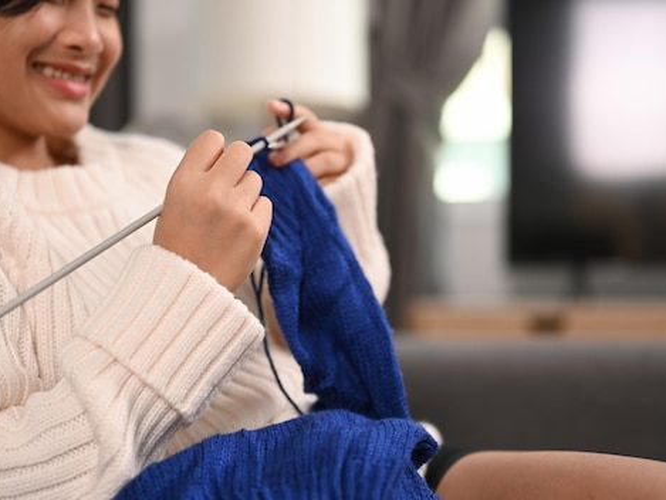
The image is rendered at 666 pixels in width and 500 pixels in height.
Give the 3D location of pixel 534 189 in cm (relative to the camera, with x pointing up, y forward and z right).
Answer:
(17, 297, 57)

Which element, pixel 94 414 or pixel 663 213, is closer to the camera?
pixel 94 414

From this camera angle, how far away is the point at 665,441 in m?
1.30

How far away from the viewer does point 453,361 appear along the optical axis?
54.1 inches

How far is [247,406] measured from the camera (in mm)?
1016

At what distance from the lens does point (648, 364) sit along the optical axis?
4.38 feet

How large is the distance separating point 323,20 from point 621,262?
45.3 inches

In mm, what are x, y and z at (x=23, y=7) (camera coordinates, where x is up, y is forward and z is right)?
(236, 1004, -301)

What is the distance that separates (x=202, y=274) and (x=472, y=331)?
1932mm

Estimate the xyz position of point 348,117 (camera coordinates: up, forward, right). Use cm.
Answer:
(36, 279, 4)

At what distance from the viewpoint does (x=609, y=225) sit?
9.65 ft

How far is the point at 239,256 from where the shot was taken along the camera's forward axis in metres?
0.82

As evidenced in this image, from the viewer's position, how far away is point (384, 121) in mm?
2920

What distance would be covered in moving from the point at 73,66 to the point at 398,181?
1.86m

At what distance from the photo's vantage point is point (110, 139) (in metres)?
1.28

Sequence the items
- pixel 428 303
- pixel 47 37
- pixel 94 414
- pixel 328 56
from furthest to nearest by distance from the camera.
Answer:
1. pixel 428 303
2. pixel 328 56
3. pixel 47 37
4. pixel 94 414

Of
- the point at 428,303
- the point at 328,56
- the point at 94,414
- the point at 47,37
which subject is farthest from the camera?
the point at 428,303

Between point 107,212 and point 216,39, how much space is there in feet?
4.66

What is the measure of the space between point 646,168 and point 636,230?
175mm

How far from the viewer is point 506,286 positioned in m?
3.25

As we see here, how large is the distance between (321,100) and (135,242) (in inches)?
52.6

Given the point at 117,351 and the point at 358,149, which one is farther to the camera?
the point at 358,149

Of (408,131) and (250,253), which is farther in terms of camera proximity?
(408,131)
